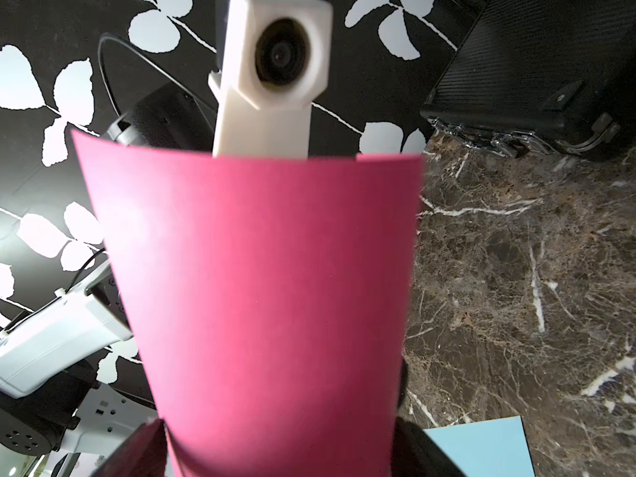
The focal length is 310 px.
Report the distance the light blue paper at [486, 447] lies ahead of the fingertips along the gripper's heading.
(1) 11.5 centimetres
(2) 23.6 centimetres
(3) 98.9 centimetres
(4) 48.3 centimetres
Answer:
(1)
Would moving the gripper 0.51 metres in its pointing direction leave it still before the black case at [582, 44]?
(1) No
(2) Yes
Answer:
(1)
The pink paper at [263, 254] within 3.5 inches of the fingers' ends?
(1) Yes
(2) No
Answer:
(1)
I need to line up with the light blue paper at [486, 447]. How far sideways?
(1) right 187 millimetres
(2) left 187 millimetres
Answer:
(1)
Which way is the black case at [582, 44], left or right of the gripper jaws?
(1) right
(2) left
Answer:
(1)
